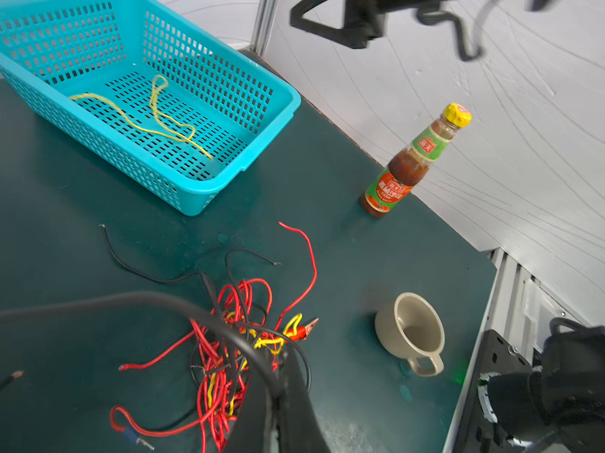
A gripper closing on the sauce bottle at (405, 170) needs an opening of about 44 millimeters.
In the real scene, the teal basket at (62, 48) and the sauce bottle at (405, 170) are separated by 527 millimeters, point to point.
